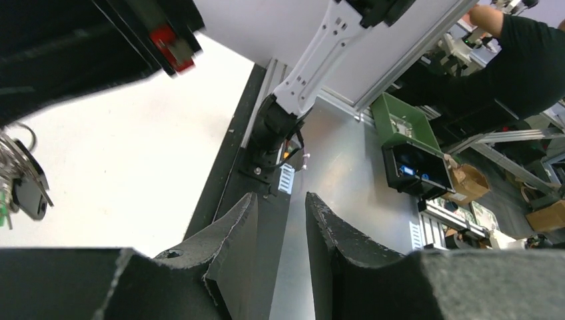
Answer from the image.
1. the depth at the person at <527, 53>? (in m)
1.318 m from the camera.
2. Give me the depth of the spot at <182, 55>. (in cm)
Close to 10.2 cm.
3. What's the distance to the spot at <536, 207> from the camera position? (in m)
3.197 m from the camera.
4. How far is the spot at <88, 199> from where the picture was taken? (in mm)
Somewhere near 405 mm.
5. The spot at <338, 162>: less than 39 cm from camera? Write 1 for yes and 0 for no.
0
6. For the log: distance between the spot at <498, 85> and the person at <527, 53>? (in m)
Best guess: 0.172 m.
